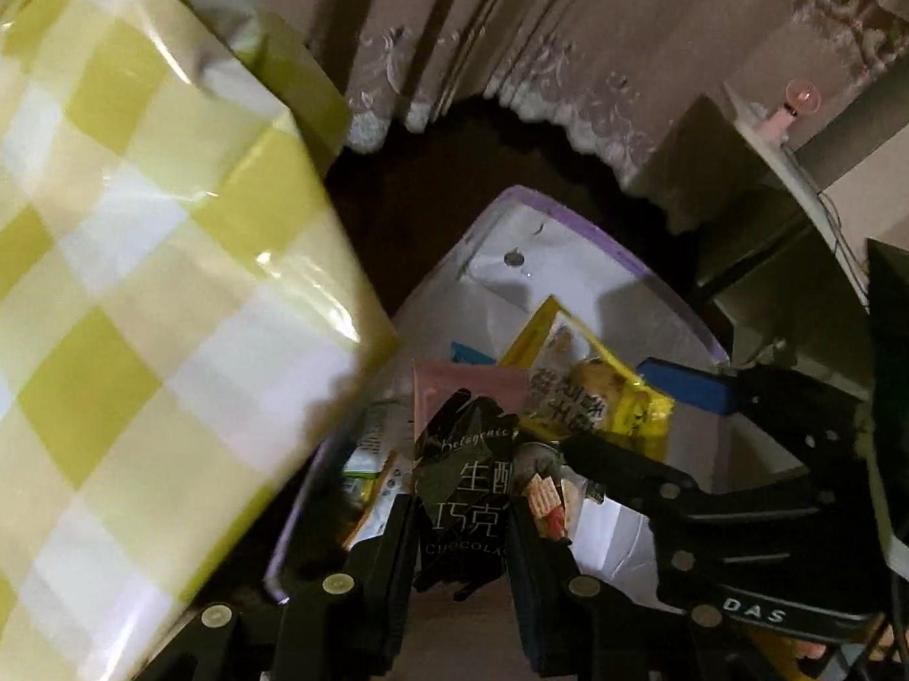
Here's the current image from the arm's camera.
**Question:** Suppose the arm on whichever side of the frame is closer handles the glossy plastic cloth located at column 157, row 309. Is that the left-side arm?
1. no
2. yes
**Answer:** 2. yes

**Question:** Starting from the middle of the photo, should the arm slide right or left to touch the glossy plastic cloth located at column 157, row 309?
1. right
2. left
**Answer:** 2. left

